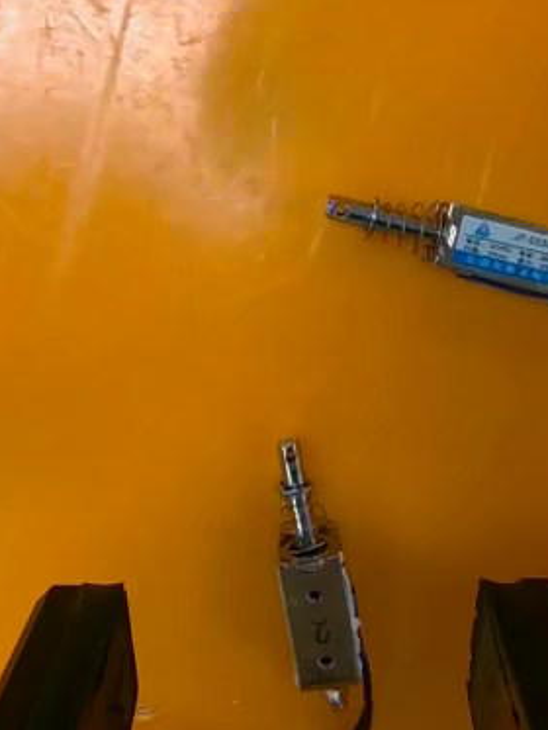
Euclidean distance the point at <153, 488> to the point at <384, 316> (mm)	65
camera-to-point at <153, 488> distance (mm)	182
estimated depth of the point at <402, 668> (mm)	191
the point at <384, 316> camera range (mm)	172
